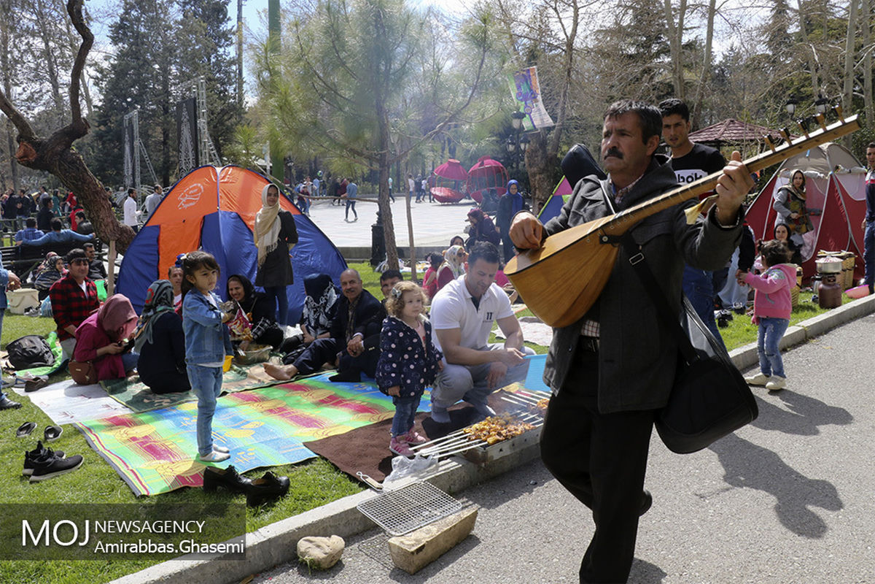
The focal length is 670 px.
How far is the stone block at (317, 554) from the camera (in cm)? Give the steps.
Edge pixels: (296, 551), (343, 551)
Actual span across the view ≈ 23.0 cm
Apparent span = 343 - 296 = 47 px
Distance from the camera = focal length · actual span / apparent span = 670 · 23.0 / 47 = 327.9 cm
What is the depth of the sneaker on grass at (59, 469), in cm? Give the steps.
Edge pixels: (30, 476), (83, 460)
Actual span across the view ≈ 34.9 cm
Apparent span = √((83 - 30)² + (476 - 460)²) = 55 px
Distance from the camera = focal length · actual span / apparent span = 670 · 34.9 / 55 = 425.1 cm
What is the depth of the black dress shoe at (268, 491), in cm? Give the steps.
Edge pixels: (245, 494), (289, 480)
Actual span across the view ≈ 25.9 cm
Apparent span = √((289 - 245)² + (494 - 480)²) = 46 px
Distance from the camera = focal length · actual span / apparent span = 670 · 25.9 / 46 = 377.2 cm
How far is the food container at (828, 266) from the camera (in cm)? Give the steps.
Edge pixels: (815, 264), (842, 264)
Actual span across the view ≈ 35.8 cm
Apparent span = 842 - 815 = 27 px
Distance from the camera = focal length · actual span / apparent span = 670 · 35.8 / 27 = 888.4 cm
